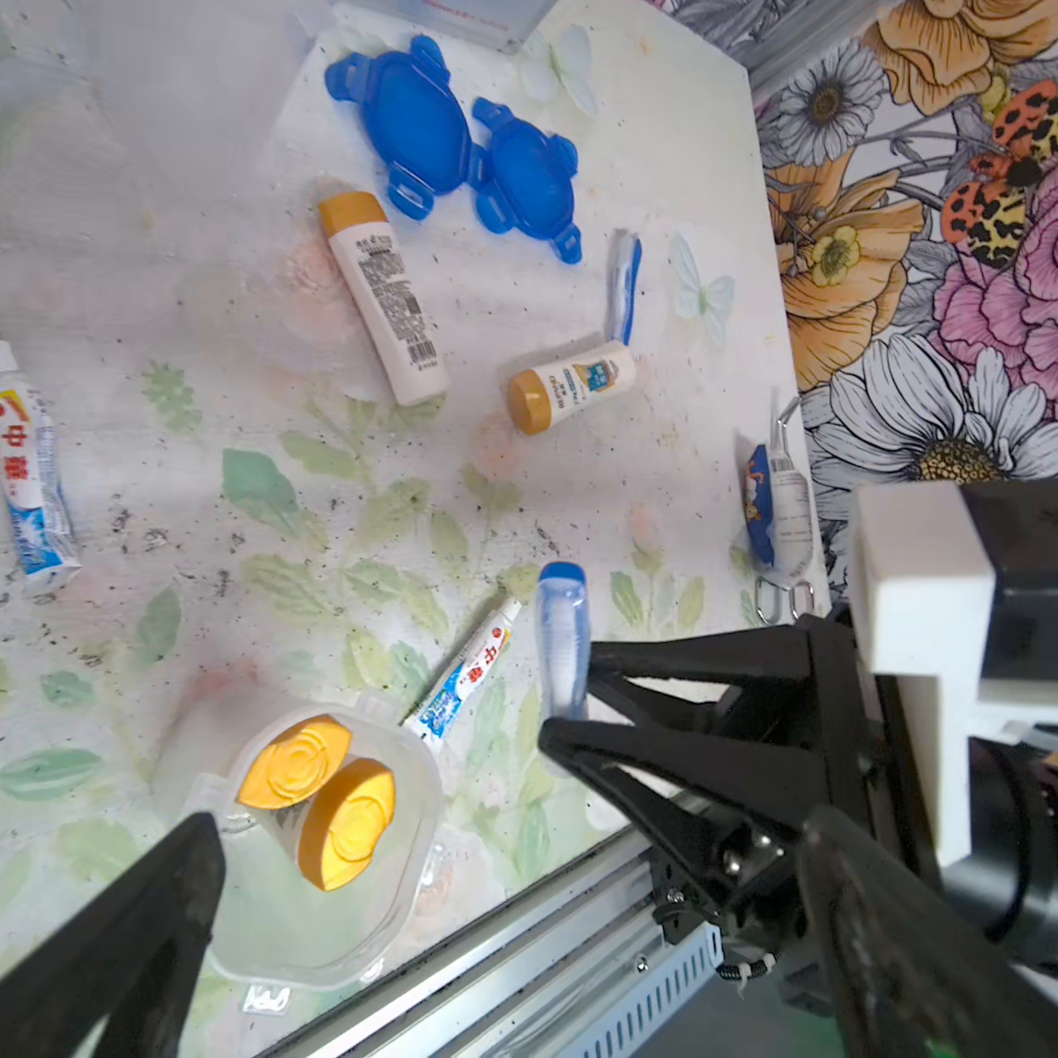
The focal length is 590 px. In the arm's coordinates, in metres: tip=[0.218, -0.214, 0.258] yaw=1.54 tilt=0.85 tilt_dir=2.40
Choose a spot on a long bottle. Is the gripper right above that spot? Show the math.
Long bottle: at (382, 292)
Going straight down, the gripper lands at: (292, 721)
Offset right in the image ≈ 0.072 m
Offset up in the image ≈ 0.205 m
Image right, in the arm's axes = (cos(yaw), sin(yaw)) = (cos(1.54), sin(1.54)) = (0.031, 1.000)
Image up, in the arm's axes = (-sin(yaw), cos(yaw)) = (-1.000, 0.031)
Move = offset right × image right + offset up × image up = 0.072 × (0.031, 1.000) + 0.205 × (-1.000, 0.031) = (-0.203, 0.078) m
Target = tip + move = (0.218, -0.214) + (-0.203, 0.078) = (0.015, -0.136) m
Length of the move = √((-0.203)² + 0.078²) = 0.217 m
Lined up (within 0.02 m)? 0.217 ≥ 0.02, so no
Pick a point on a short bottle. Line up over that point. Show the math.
Short bottle: at (567, 391)
Going straight down, the gripper lands at: (292, 721)
Offset right in the image ≈ 0.218 m
Offset up in the image ≈ 0.178 m
Image right, in the arm's axes = (cos(yaw), sin(yaw)) = (cos(1.54), sin(1.54)) = (0.031, 1.000)
Image up, in the arm's axes = (-sin(yaw), cos(yaw)) = (-1.000, 0.031)
Move = offset right × image right + offset up × image up = 0.218 × (0.031, 1.000) + 0.178 × (-1.000, 0.031) = (-0.171, 0.224) m
Target = tip + move = (0.218, -0.214) + (-0.171, 0.224) = (0.047, 0.010) m
Length of the move = √((-0.171)² + 0.224²) = 0.282 m
Lined up already (within 0.02 m)? 0.282 ≥ 0.02, so no
